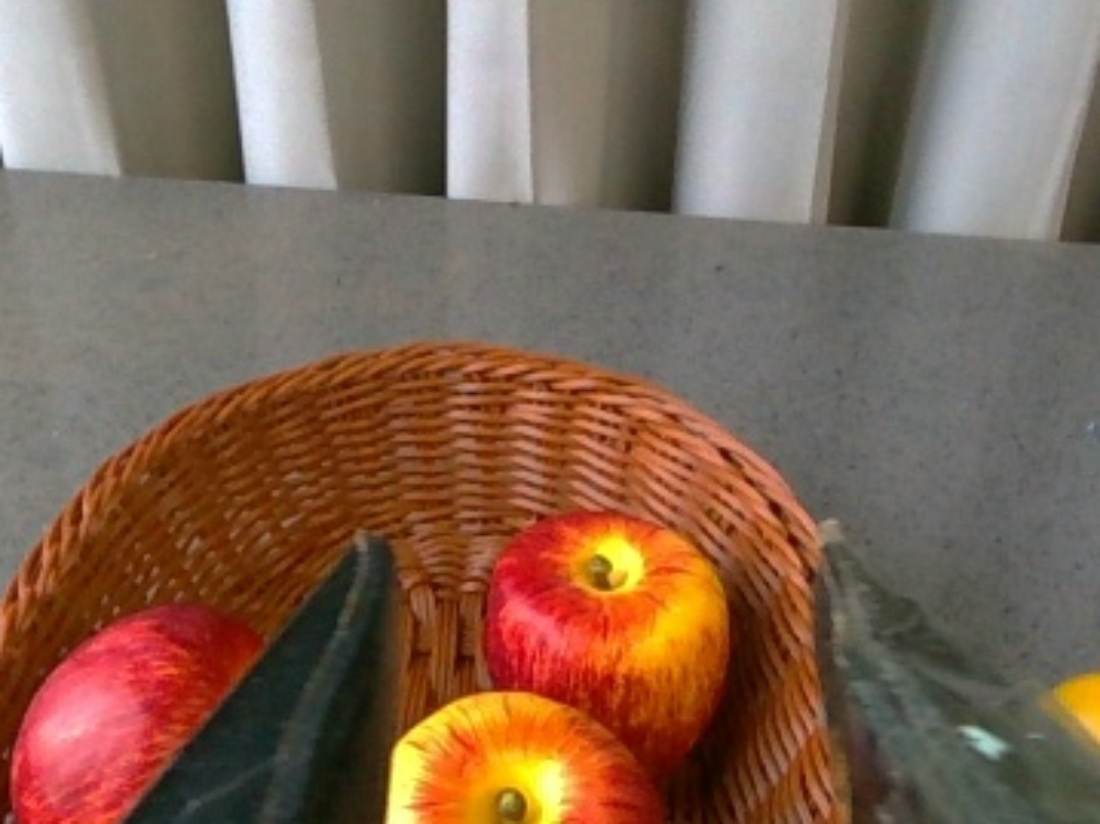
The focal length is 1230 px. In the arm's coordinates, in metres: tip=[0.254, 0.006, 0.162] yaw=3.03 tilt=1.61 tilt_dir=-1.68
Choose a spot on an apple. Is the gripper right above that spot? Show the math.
Apple: at (605, 604)
Spot straight below the gripper: below the picture
Error right in the picture ≈ 0.028 m
Error up in the picture ≈ 0.171 m
Picture right, in the arm's axes = (cos(yaw), sin(yaw)) = (cos(3.03), sin(3.03)) = (-0.994, 0.111)
Picture up, in the arm's axes = (-sin(yaw), cos(yaw)) = (-0.111, -0.994)
Move = error right * picture right + error up * picture up = 0.028 * (-0.994, 0.111) + 0.171 * (-0.111, -0.994) = (-0.047, -0.167) m
Target = tip + move = (0.254, 0.006) + (-0.047, -0.167) = (0.207, -0.161) m
Length of the move = sqrt((-0.047)^2 + (-0.167)^2) = 0.173 m
Lined up (within 0.02 m)? 0.173 >= 0.02, so no
